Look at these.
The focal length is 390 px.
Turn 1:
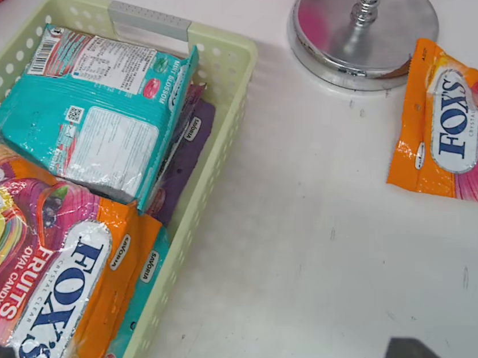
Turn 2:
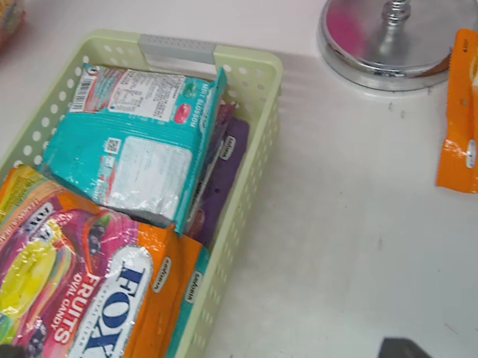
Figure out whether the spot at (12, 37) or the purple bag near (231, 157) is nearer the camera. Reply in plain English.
Should be the purple bag near (231, 157).
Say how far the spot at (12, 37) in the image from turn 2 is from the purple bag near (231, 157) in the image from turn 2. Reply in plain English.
My estimate is 0.379 m.
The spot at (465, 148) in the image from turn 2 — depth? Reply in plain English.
The camera is 0.334 m from the spot at (465, 148) in the image from turn 2.
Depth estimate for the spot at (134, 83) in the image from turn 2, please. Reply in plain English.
Estimated at 0.337 m.
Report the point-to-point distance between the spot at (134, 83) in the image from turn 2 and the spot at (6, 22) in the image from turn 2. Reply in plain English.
I get 0.268 m.
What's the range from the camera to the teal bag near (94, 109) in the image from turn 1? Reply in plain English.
It's 0.294 m away.
